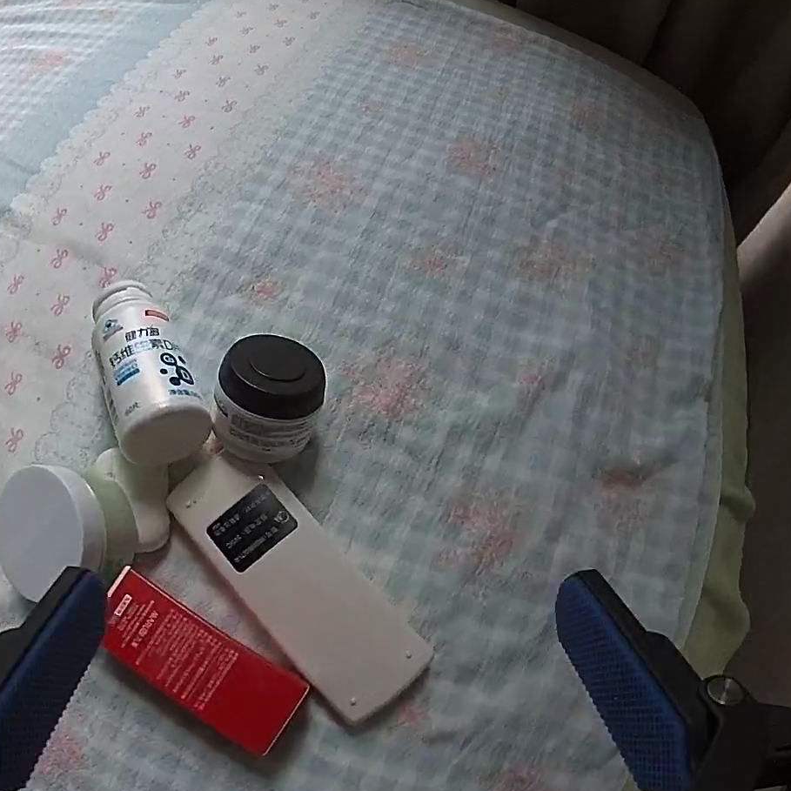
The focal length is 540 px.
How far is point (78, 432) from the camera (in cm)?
28.3
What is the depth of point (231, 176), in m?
0.34
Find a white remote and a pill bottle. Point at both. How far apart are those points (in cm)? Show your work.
White remote: pixel (334, 626), depth: about 24.0 cm
Pill bottle: pixel (160, 418), depth: about 23.5 cm
Difference in the image plane: about 12.6 cm
Depth difference = 24.0 - 23.5 = 0.5 cm
Distance = sqrt(difference in the image plane^2 + depth difference^2) = sqrt(12.6^2 + 0.5^2) = 12.6 cm
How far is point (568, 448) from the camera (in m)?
0.29
